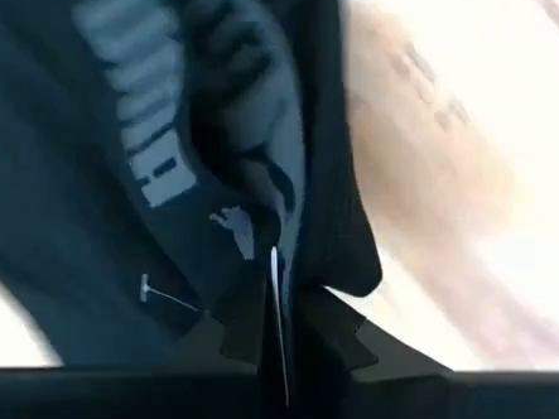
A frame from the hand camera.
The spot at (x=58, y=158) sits 14.0 cm from the camera.
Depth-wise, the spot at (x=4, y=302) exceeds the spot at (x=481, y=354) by 2.4 cm.
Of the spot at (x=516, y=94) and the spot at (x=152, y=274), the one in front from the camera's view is the spot at (x=516, y=94).
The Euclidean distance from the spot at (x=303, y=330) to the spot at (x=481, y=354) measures 9.3 cm.
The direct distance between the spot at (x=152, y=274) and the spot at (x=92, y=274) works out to 2.6 cm.
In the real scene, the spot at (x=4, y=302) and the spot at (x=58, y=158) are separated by 7.8 cm, point to point.
